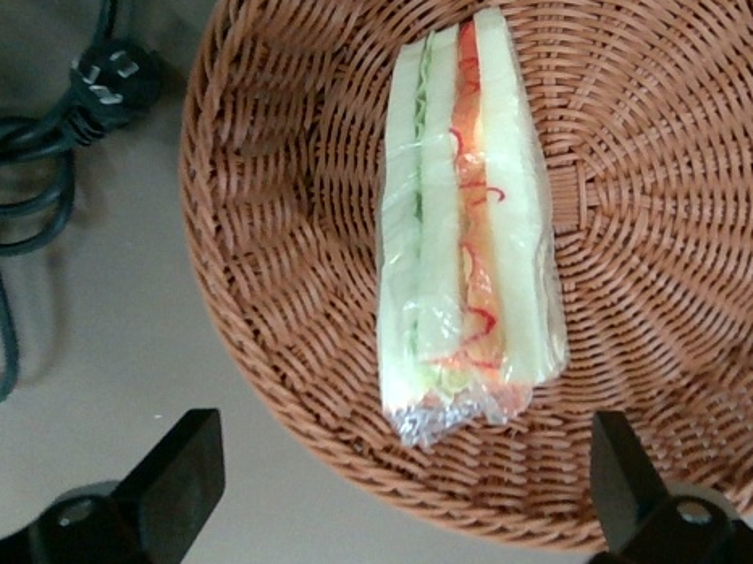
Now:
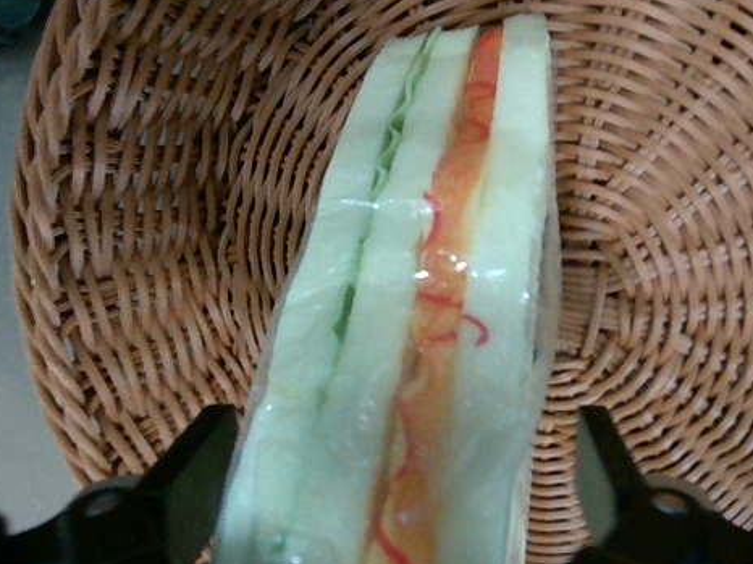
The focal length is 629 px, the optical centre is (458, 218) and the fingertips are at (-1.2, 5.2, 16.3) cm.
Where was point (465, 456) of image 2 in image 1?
[506, 261]
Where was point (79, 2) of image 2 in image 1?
[207, 68]
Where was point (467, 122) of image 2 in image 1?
[465, 83]
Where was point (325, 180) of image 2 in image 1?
[386, 140]
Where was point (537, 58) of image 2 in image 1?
[499, 34]
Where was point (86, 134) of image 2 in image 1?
[222, 155]
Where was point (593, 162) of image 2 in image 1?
[555, 94]
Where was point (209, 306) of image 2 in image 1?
[315, 265]
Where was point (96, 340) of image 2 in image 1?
[251, 296]
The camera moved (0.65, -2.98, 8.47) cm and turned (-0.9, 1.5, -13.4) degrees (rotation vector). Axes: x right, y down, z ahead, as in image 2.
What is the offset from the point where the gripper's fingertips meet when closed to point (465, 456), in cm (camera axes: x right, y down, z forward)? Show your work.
In image 1: (506, 261)
Lens distortion: small
With the camera's turn undone = (506, 261) rotated by (0.9, -1.5, 13.4) degrees = (479, 259)
Parallax in y = 259 − 456 = -197 px
Pixels from centre = 259 − 218 = 41 px
Depth = (focal length × move down − pixels from centre × move ahead) / parallax = (629 × (-2.98) − 41 × 8.47) / (-197) = (-1874.42 − 347.27) / (-197) = -2221.69 / (-197) = 11.3 cm
Right of the camera = (x − centre x) × depth / focal length = (465 − 458) × 11.3 / 629 = 0.1 cm
Down from the camera = (y − centre y) × depth / focal length = (456 − 218) × 11.3 / 629 = 4.3 cm
Offset = (right, down, depth) − fingertips = (0.1, 4.3, 11.3) − (-1.2, 5.2, 16.3) = (1.3, -0.9, -5.0) cm
Would the fingertips close on that exact spot? maybe
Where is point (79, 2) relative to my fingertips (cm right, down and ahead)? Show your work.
In image 1: (207, 68)
Lens distortion: small
With the camera's turn undone = (207, 68) rotated by (0.9, -1.5, 13.4) degrees = (230, -1)
Parallax in x = 230 − 79 = 151 px
Pixels from centre = 230 − 458 = -228 px
Depth = (focal length × move right − pixels from centre × move ahead) / parallax = (629 × 0.65 − (-228) × 8.47) / 151 = (408.85 − (-1931.16)) / 151 = 2340.01 / 151 = 15.5 cm
Right of the camera = (x − centre x) × depth / focal length = (79 − 458) × 15.5 / 629 = -9.3 cm
Down from the camera = (y − centre y) × depth / focal length = (2 − 218) × 15.5 / 629 = -5.3 cm
Offset = (right, down, depth) − fingertips = (-9.3, -5.3, 15.5) − (-1.2, 5.2, 16.3) = (-8.1, -10.5, -0.8) cm
Would the fingertips close on that exact spot? no
